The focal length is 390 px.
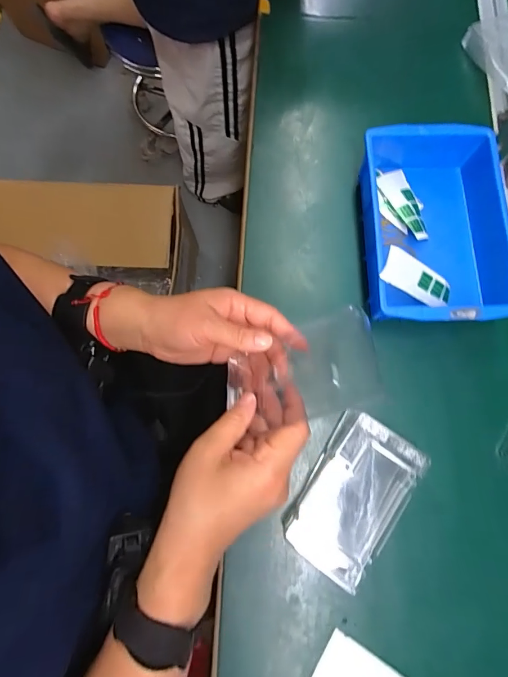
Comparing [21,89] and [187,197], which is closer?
[187,197]

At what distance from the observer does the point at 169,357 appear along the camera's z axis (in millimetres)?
352

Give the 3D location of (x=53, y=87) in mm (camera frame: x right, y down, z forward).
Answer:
(-694, -875, 1280)

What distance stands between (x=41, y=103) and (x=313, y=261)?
1.392 metres

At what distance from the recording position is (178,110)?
0.761 metres

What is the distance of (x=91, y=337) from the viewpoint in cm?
36.2

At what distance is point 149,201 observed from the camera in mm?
835

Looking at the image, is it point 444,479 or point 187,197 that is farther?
point 187,197

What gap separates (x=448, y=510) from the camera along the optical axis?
37.9 cm

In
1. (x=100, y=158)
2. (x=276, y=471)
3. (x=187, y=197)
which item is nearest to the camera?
(x=276, y=471)

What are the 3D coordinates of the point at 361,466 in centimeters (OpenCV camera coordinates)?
(9.7, 11.2, 35.9)

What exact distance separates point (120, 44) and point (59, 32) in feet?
0.516

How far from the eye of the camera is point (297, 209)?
42.5 centimetres

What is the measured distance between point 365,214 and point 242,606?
1.289 ft

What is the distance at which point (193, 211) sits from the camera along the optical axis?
1158mm

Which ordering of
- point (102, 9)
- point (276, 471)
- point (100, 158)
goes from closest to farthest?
point (276, 471)
point (102, 9)
point (100, 158)

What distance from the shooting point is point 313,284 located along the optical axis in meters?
0.420

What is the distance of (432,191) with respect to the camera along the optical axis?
421 millimetres

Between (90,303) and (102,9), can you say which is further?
(102,9)

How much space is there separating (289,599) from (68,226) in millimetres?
816

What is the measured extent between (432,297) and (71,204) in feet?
2.575

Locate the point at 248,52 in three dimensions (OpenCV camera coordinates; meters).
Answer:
(-0.008, -0.484, 0.601)

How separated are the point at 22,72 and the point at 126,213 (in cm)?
91.9
